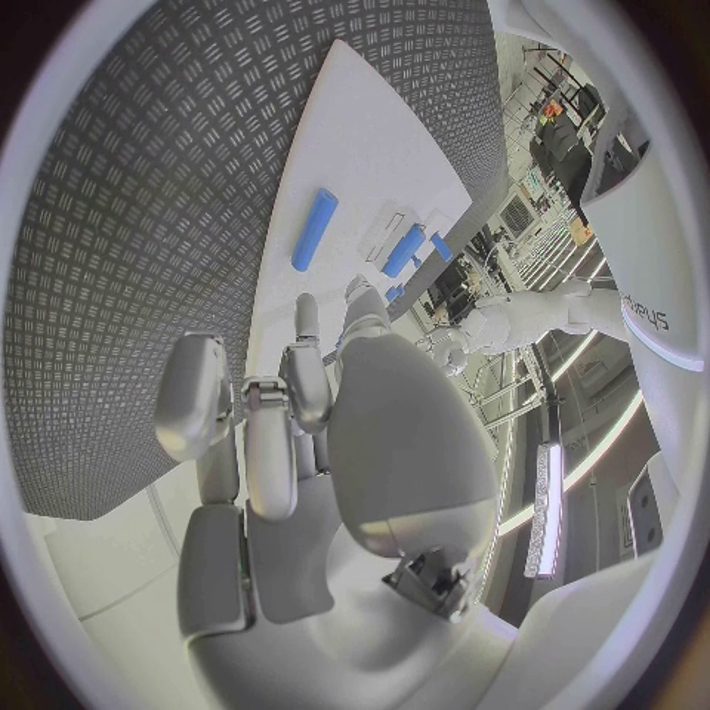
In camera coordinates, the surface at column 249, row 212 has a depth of 9.6 cm.
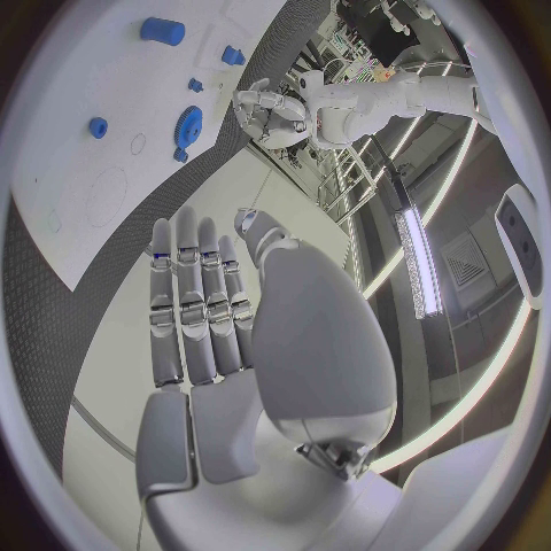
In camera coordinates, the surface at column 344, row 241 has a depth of 163.3 cm.
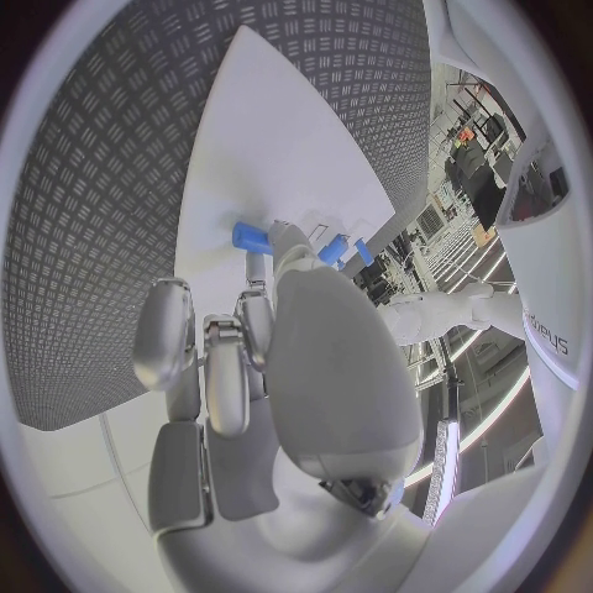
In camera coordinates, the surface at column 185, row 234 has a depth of 8.9 cm.
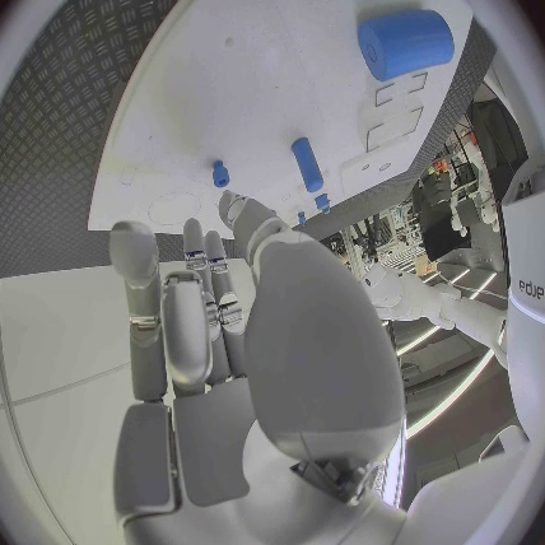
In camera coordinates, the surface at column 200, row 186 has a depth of 15.6 cm.
